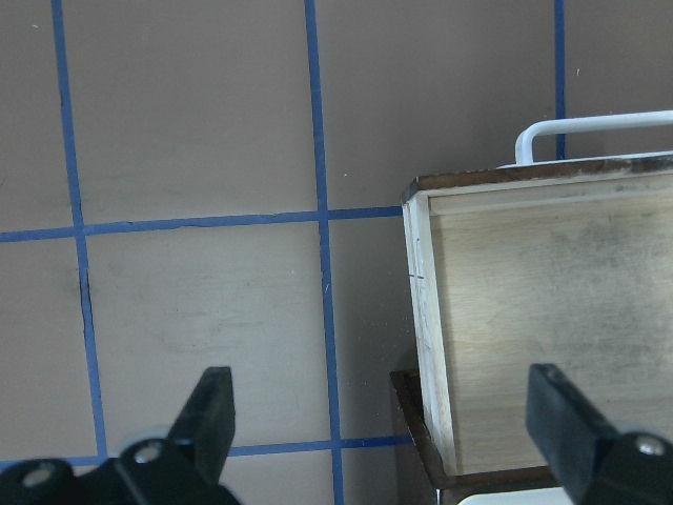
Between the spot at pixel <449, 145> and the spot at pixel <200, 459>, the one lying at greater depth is the spot at pixel <449, 145>.
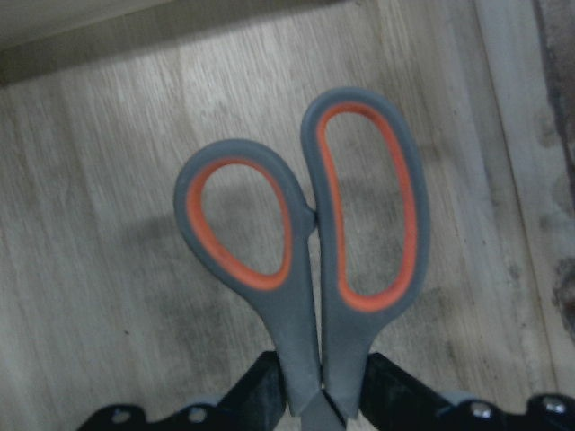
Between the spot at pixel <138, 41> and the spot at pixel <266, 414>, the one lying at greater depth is the spot at pixel <138, 41>.
